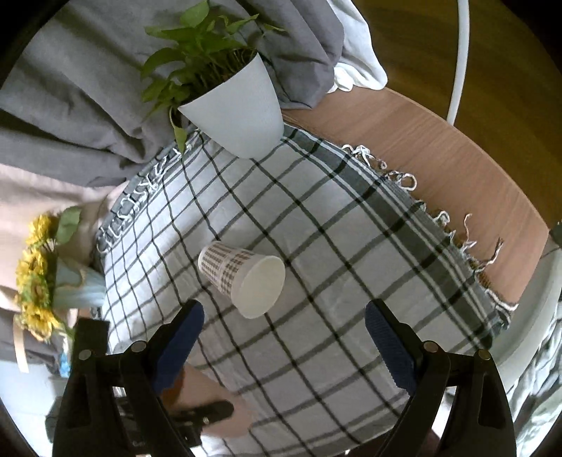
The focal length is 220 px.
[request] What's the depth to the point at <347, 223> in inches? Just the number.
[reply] 10.1
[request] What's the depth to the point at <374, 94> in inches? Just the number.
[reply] 12.4
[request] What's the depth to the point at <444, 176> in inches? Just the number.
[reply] 9.0
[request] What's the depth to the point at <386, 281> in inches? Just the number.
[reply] 8.6
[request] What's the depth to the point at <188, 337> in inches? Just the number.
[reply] 3.5
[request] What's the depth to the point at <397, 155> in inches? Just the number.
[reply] 10.4
